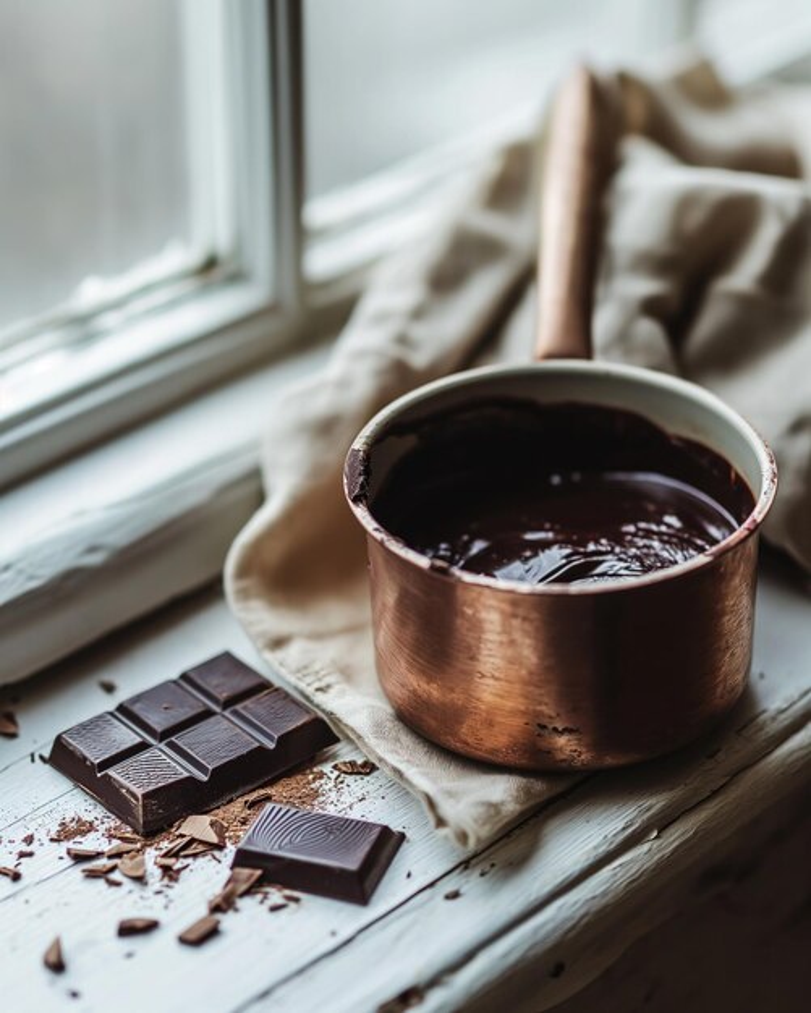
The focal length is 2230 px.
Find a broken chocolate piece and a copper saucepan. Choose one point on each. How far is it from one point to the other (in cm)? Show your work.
Broken chocolate piece: at (188, 745), depth ~ 71.1 cm
Copper saucepan: at (583, 628), depth ~ 65.2 cm
Offset in the image plane ~ 12.8 cm
Depth offset = 71.1 - 65.2 = 5.9 cm
Total distance = sqrt(offset in the image plane**2 + depth offset**2) = sqrt(12.8**2 + 5.9**2) = 14.1 cm
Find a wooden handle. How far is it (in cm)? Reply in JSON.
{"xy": [572, 212], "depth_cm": 81.5}
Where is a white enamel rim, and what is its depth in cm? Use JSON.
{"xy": [575, 369], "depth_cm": 75.3}
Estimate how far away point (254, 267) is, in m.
0.867
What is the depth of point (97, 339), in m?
0.827
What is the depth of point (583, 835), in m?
0.688
